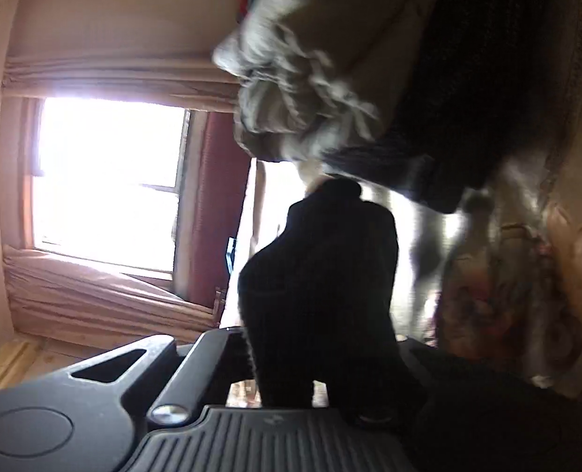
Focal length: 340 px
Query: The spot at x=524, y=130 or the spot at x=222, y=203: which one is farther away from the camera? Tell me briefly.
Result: Farther: the spot at x=222, y=203
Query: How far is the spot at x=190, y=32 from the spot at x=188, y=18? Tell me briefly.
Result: 0.4ft or so.
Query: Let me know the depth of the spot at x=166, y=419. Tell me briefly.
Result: Roughly 0.2ft.
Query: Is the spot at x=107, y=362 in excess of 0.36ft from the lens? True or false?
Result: False.
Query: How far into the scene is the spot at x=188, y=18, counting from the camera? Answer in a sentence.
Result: It's 6.3ft away.
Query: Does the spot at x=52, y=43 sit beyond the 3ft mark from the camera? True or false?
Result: True.
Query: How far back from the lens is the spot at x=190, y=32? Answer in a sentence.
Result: I'd say 6.4ft.
